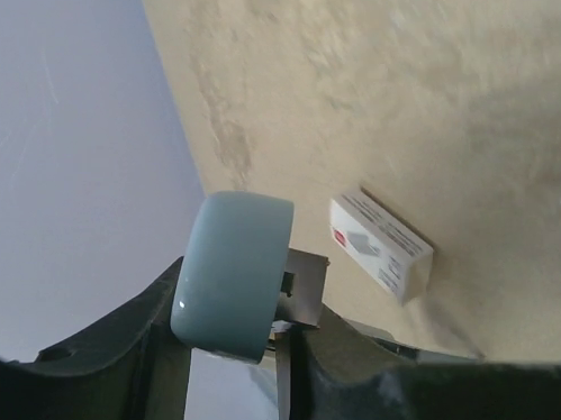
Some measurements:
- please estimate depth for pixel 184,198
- 547 mm.
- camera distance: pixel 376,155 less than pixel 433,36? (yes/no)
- No.
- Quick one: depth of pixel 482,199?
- 160 mm.
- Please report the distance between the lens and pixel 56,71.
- 462 mm.
